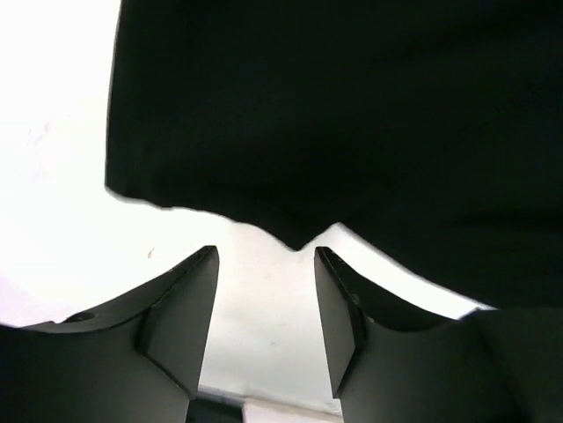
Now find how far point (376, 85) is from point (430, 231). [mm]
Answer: My estimate is 82 mm.
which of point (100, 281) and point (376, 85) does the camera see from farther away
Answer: It's point (100, 281).
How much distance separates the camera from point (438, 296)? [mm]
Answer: The camera is 198 mm from point (438, 296).
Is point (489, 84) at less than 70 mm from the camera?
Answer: nope
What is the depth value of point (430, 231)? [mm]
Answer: About 186 mm from the camera.
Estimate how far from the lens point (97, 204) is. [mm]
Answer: The camera is 259 mm from point (97, 204).
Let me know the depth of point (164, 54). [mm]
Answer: It's about 204 mm away.
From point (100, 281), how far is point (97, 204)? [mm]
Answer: Around 69 mm, point to point.
